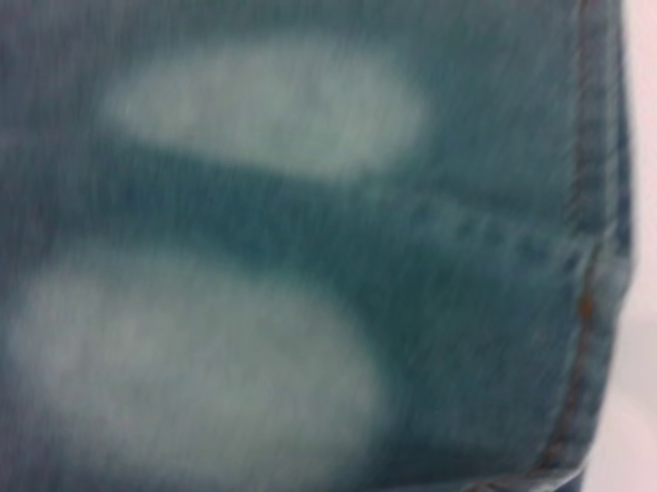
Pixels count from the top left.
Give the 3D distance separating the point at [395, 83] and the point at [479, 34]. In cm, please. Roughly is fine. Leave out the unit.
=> 5
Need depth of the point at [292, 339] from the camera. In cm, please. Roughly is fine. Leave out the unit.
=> 27
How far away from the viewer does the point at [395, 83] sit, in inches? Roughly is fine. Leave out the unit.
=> 13
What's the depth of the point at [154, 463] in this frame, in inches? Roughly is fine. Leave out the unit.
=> 10
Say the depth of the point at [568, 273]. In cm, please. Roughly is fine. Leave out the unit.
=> 26
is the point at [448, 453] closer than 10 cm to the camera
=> No.
